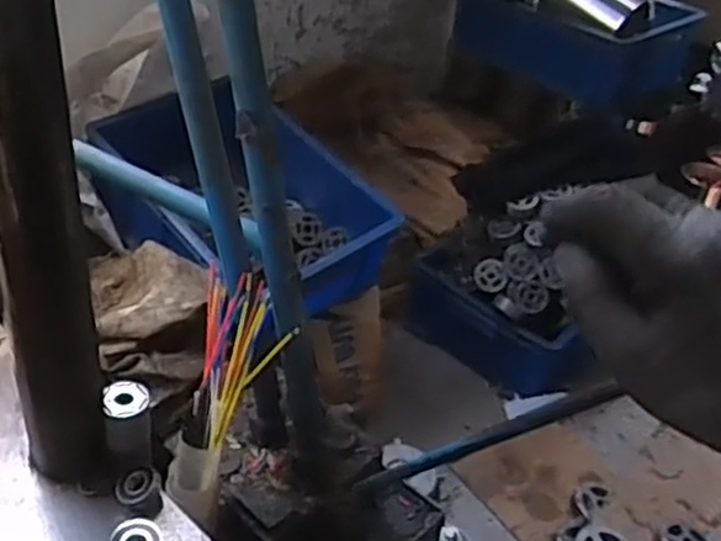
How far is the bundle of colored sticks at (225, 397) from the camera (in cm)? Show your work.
Edge pixels: (259, 275), (204, 529)
Actual size ≈ 22.7 cm
Size in the image = √((259 − 204)² + (529 − 275)²) = 260 px
Focal length ≈ 810 px
Distance = focal length × actual size / size in the image = 810 × 22.7 / 260 = 70.7 cm
